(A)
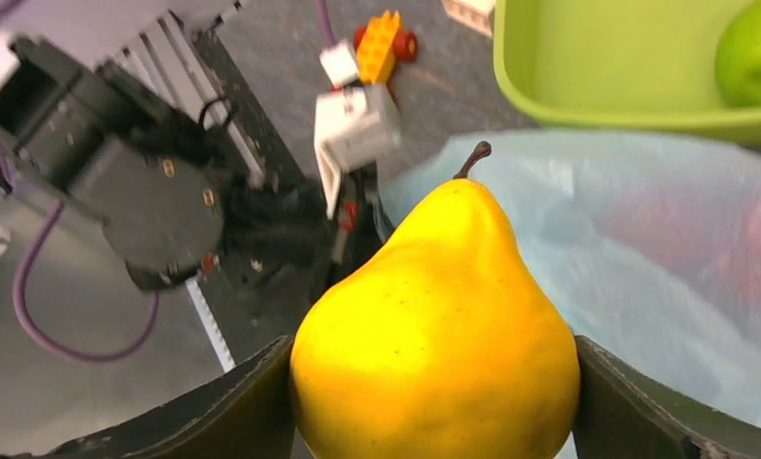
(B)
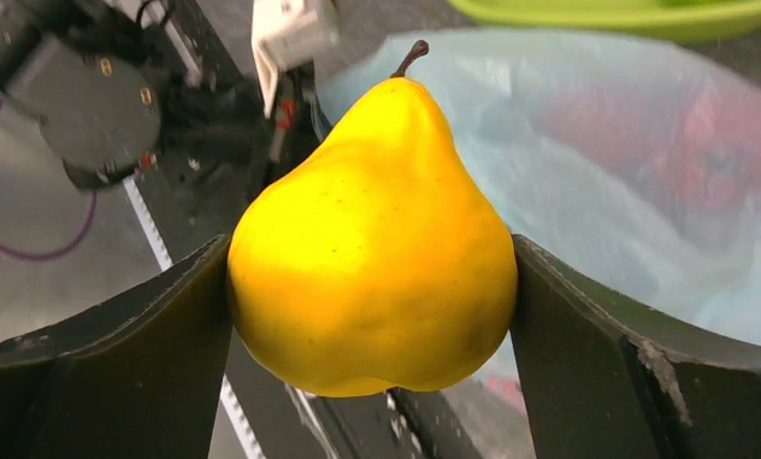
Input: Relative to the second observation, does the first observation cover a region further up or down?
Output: up
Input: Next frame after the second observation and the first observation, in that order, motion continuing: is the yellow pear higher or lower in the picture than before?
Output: lower
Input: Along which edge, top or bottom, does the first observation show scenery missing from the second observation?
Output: top
